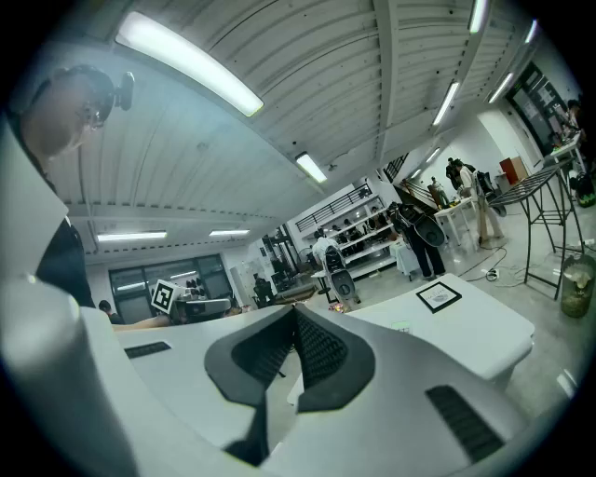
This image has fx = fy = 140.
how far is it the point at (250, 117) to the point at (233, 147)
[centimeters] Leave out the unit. 48
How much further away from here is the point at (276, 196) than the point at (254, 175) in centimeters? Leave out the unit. 109
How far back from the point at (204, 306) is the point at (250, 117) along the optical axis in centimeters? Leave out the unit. 108
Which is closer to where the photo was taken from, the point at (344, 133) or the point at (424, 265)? point at (424, 265)
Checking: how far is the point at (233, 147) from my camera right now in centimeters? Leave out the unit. 163
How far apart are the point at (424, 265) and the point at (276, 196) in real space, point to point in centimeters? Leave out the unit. 342
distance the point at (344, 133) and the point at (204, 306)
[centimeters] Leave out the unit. 305
